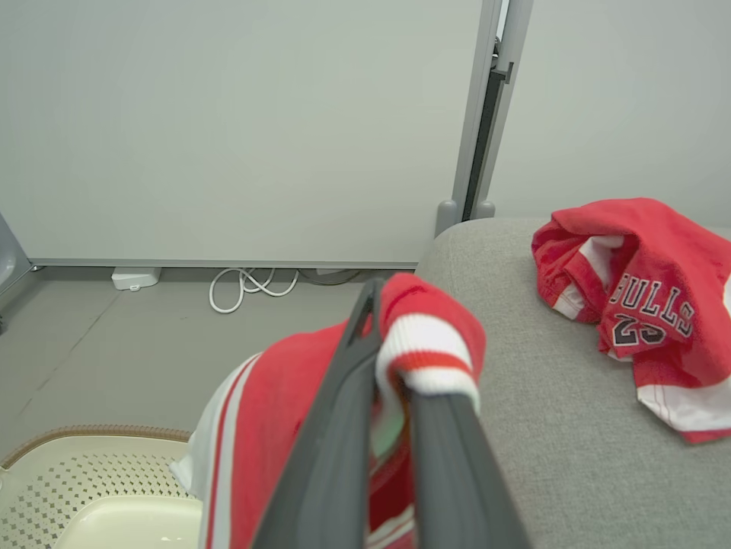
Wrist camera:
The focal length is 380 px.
depth of the point at column 87, row 125
No need to be exact.

67 cm

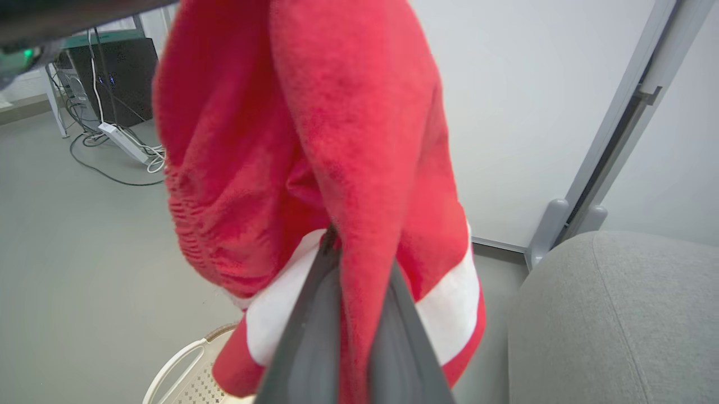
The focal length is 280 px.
depth of the point at column 175, row 319
No need to be exact.

61 cm

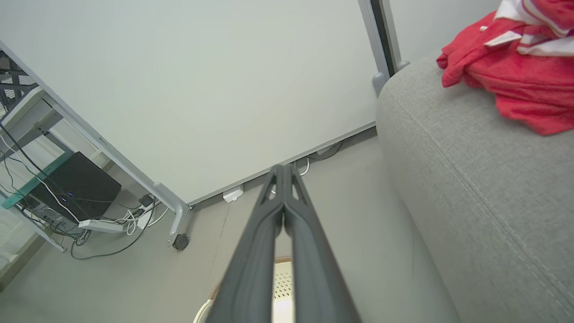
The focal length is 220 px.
depth of the point at column 405, row 98
No need to be exact.

35 cm

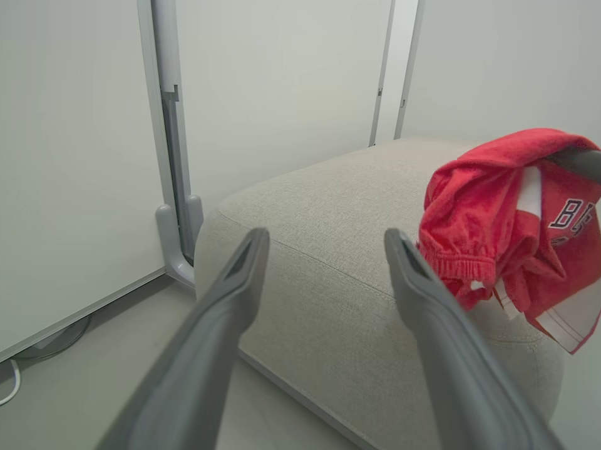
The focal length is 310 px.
depth of the point at column 488, row 201
No need to be exact.

19 cm

